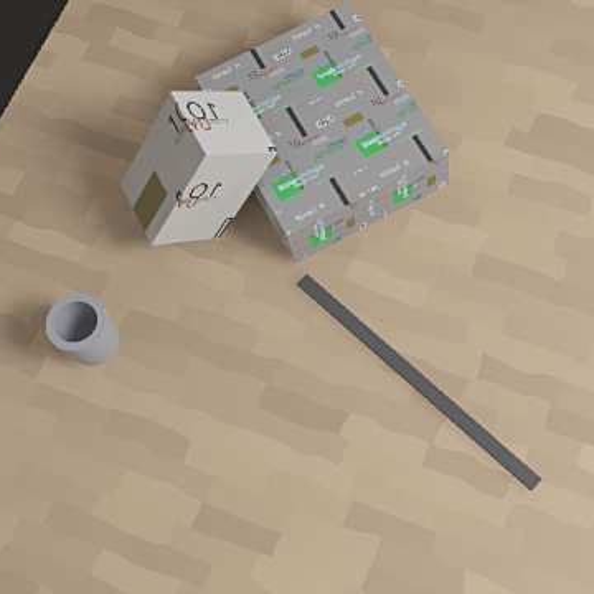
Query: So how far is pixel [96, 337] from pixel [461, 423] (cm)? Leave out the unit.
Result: 20.6
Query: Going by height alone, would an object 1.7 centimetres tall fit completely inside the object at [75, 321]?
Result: Yes
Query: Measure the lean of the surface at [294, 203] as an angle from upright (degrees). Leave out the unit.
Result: 90
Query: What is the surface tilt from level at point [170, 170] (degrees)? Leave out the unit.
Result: 51
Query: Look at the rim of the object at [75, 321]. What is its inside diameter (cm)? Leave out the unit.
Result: 2.4
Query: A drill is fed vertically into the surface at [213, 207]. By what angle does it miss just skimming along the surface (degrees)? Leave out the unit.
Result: 0
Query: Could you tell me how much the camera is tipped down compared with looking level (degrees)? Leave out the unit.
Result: 67
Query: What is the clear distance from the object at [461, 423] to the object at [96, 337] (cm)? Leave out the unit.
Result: 10.7
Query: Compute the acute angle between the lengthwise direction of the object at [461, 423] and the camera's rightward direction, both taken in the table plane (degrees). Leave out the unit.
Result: 45
